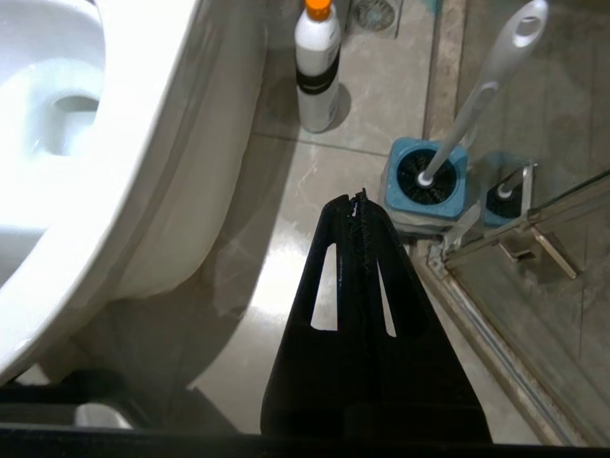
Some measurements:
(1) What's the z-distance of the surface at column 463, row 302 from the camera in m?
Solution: I'd say 0.640 m.
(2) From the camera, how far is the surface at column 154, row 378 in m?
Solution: It's about 0.647 m away.
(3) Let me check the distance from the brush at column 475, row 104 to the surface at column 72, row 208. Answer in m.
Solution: About 0.340 m.
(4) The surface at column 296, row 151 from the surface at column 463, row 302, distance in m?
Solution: Straight line: 0.378 m.
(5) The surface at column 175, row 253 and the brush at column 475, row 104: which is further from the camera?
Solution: The surface at column 175, row 253 sits farther back.
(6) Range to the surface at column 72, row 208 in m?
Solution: The surface at column 72, row 208 sits about 0.292 m away.
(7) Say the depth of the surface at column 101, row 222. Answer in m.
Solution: About 0.289 m from the camera.
